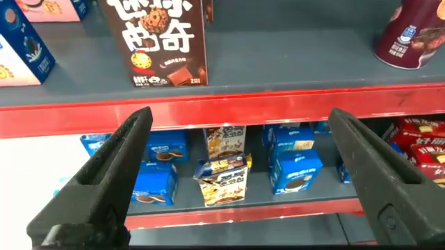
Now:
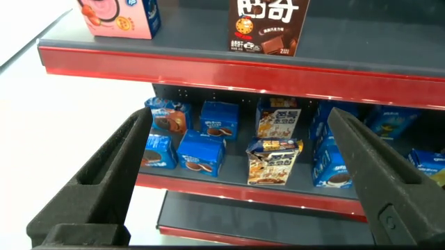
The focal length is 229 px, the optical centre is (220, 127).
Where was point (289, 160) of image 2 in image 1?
[241, 176]
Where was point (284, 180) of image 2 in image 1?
[242, 195]
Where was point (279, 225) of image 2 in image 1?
[252, 233]
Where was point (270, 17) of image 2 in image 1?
[165, 48]
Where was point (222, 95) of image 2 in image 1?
hidden
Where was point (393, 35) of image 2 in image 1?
[311, 44]
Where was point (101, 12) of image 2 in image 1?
out of view
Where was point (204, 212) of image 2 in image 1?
[173, 236]
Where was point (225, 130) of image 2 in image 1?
[175, 153]
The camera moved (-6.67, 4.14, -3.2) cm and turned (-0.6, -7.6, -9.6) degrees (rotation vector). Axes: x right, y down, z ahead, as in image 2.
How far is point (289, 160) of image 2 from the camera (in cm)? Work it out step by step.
Match in image 1: (241, 176)
Lens distortion: small
Corrected for the turn = (241, 176) rotated by (0.6, 7.6, 9.6) degrees = (263, 180)
Disparity in x = 263 - 289 = -26 px
Pixels from centre = 263 - 220 = 43 px
Depth = (focal length * move right - pixels from centre * move ahead) / disparity = (229 * (-6.67) - 43 * (-3.2)) / (-26) = (-1527.43 - (-137.6)) / (-26) = -1389.83 / (-26) = 53.5 cm
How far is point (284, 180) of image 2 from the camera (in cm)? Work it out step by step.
Match in image 1: (242, 195)
Lens distortion: small
Corrected for the turn = (242, 195) rotated by (0.6, 7.6, 9.6) degrees = (261, 199)
Disparity in x = 261 - 284 = -23 px
Pixels from centre = 261 - 220 = 41 px
Depth = (focal length * move right - pixels from centre * move ahead) / disparity = (229 * (-6.67) - 41 * (-3.2)) / (-23) = (-1527.43 - (-131.2)) / (-23) = -1396.23 / (-23) = 60.7 cm
